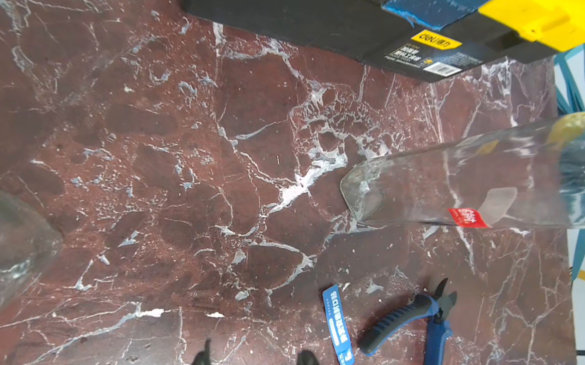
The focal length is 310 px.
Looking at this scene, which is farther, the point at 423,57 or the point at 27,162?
the point at 423,57

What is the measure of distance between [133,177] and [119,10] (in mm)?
128

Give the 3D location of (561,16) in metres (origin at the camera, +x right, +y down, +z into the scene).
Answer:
(0.215, -0.126, 0.284)

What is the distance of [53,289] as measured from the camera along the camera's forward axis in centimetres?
19.7

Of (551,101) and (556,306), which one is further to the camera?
(551,101)

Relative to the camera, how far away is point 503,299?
1.599ft

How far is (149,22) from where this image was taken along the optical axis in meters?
0.25

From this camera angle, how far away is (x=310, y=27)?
0.29 m

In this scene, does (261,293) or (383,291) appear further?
(383,291)

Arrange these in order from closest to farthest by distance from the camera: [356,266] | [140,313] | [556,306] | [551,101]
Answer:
[140,313] → [356,266] → [556,306] → [551,101]

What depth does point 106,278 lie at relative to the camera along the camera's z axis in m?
0.21

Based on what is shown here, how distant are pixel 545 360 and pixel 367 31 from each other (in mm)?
557

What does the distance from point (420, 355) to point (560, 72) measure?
60.4cm

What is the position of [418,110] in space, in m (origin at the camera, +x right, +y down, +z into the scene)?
(0.157, -0.085, 0.423)

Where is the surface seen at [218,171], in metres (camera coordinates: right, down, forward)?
(-0.067, -0.009, 0.271)

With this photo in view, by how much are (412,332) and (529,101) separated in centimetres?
43.5

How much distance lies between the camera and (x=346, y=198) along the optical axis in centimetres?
33.9

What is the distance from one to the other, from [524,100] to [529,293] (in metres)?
0.29

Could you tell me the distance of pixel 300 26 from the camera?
0.29 m

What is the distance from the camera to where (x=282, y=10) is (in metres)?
0.26

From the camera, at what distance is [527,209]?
21.7cm

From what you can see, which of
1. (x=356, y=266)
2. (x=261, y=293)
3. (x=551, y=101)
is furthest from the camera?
(x=551, y=101)

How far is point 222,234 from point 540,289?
0.54m
